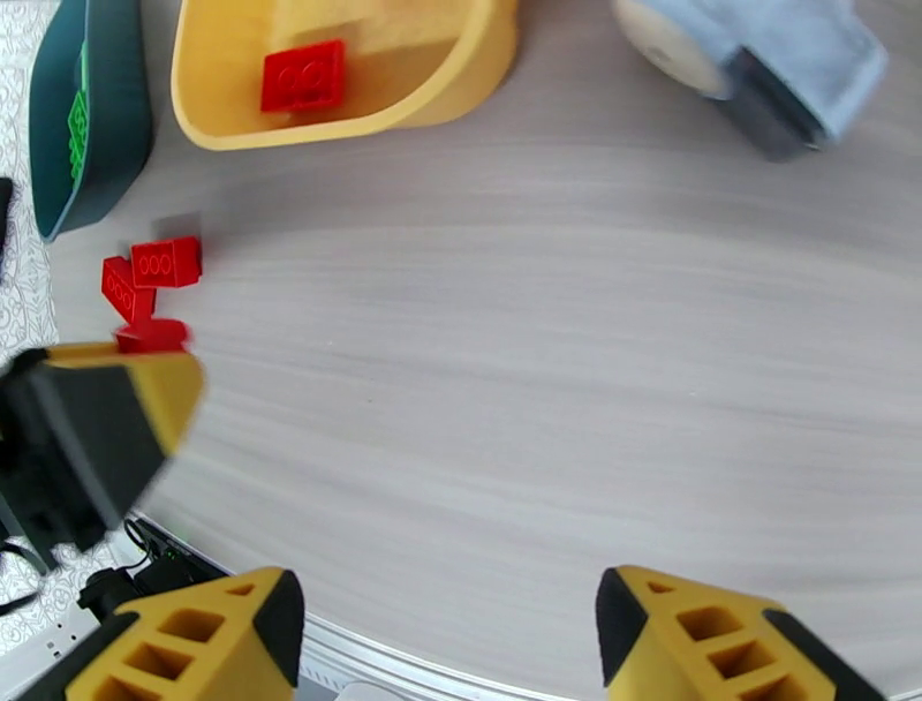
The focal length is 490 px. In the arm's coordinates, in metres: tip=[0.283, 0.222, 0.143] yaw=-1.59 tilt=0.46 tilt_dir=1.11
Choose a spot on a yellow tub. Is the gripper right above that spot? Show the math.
Yellow tub: at (424, 59)
Spot straight below the gripper: (588, 391)
Offset right in the image ≈ -0.073 m
Offset up in the image ≈ 0.147 m
Image right, in the arm's axes = (cos(yaw), sin(yaw)) = (cos(-1.59), sin(-1.59)) = (-0.019, -1.000)
Image up, in the arm's axes = (-sin(yaw), cos(yaw)) = (1.000, -0.019)
Move = offset right × image right + offset up × image up = -0.073 × (-0.019, -1.000) + 0.147 × (1.000, -0.019) = (0.148, 0.070) m
New position = tip + move = (0.283, 0.222) + (0.148, 0.070) = (0.431, 0.292) m
Distance to move = √(0.148² + 0.070²) = 0.164 m
Lined up (within 0.02 m)? 0.164 ≥ 0.02, so no
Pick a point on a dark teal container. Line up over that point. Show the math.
Dark teal container: at (120, 122)
Spot straight below the gripper: (588, 391)
Offset right in the image ≈ -0.297 m
Offset up in the image ≈ 0.163 m
Image right, in the arm's axes = (cos(yaw), sin(yaw)) = (cos(-1.59), sin(-1.59)) = (-0.019, -1.000)
Image up, in the arm's axes = (-sin(yaw), cos(yaw)) = (1.000, -0.019)
Move = offset right × image right + offset up × image up = -0.297 × (-0.019, -1.000) + 0.163 × (1.000, -0.019) = (0.169, 0.294) m
New position = tip + move = (0.283, 0.222) + (0.169, 0.294) = (0.452, 0.516) m
Distance to move = √(0.169² + 0.294²) = 0.339 m
Lined up before moving (within 0.02 m)? 0.339 ≥ 0.02, so no
